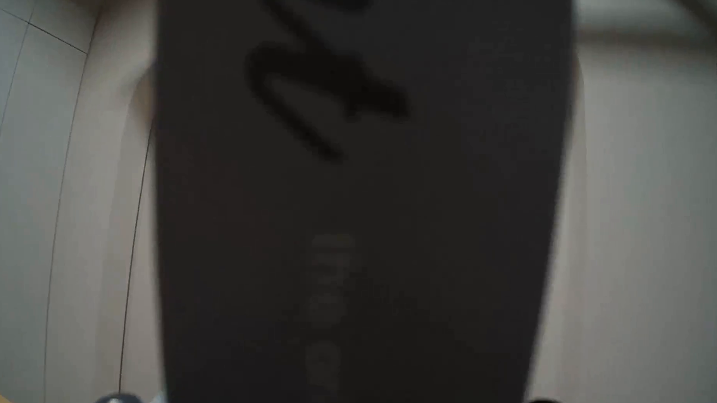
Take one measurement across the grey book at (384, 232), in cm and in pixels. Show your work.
Actual size ~ 5.7 cm
Edges: (156, 227), (552, 236)
Apparent size = sqrt((552 - 156)**2 + (236 - 227)**2) = 396 px
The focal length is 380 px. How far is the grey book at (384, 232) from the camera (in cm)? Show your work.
Distance = focal length * actual size / apparent size = 380 * 5.7 / 396 = 5.5 cm
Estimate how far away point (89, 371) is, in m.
1.826
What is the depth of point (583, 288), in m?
1.109
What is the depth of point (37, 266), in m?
1.878
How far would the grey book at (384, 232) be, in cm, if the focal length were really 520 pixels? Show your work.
Distance = focal length * actual size / apparent size = 520 * 5.7 / 396 = 7.5 cm
